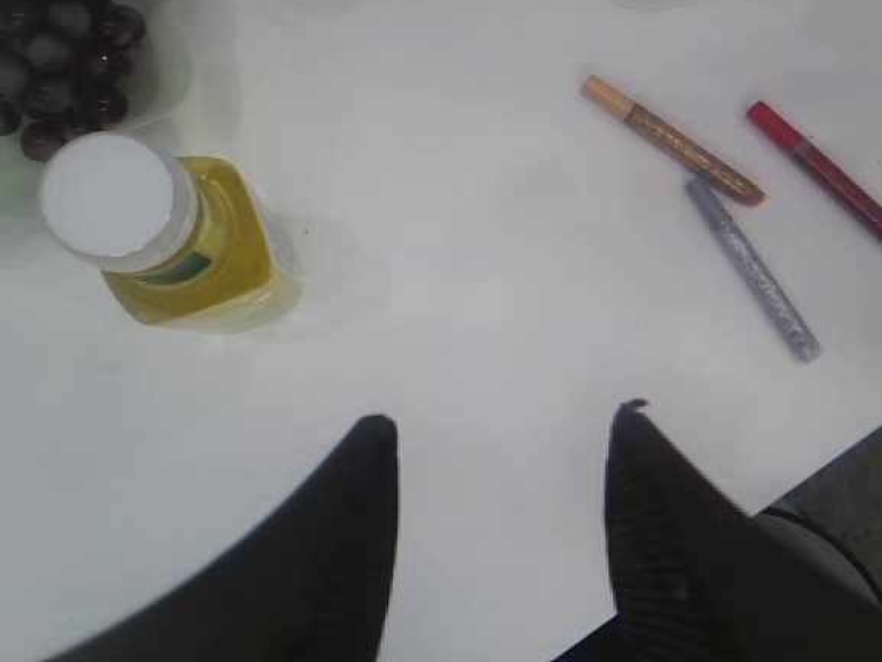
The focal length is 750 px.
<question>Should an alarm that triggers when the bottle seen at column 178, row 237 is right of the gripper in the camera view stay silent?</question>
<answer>yes</answer>
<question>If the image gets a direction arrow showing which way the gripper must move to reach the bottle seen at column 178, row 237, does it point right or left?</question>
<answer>left</answer>
